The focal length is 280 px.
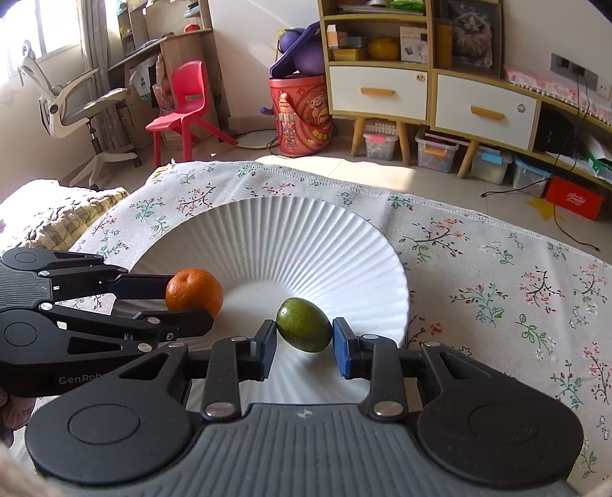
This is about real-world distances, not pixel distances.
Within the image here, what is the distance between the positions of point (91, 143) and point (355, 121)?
1595 mm

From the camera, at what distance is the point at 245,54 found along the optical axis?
1.200m

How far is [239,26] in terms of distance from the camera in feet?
3.573

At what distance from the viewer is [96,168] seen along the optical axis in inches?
52.87

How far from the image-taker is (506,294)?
0.199 meters

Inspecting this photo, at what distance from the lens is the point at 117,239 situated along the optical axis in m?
0.301

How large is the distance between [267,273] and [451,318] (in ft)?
0.491

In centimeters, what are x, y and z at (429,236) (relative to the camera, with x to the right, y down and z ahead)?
(12.2, -2.3, 25.6)

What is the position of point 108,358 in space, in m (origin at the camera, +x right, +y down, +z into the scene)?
(-0.081, 0.041, 0.093)

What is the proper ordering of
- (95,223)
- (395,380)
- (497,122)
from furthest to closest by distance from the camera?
(497,122)
(95,223)
(395,380)

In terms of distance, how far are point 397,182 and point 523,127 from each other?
51.8cm

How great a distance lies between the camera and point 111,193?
0.398 metres

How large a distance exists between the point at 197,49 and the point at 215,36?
0.428ft

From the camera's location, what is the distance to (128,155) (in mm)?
1420

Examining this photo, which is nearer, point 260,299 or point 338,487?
point 338,487

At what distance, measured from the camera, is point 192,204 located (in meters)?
0.333

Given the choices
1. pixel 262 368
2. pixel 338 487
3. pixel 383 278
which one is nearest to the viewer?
pixel 338 487

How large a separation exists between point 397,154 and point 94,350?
3.809 feet

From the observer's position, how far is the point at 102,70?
4.066 feet

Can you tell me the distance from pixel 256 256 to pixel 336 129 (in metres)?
1.129

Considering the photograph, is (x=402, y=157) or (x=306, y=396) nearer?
(x=306, y=396)

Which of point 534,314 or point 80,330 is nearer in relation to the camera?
point 80,330

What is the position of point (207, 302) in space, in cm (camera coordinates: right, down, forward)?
(-6.3, 2.8, 17.7)
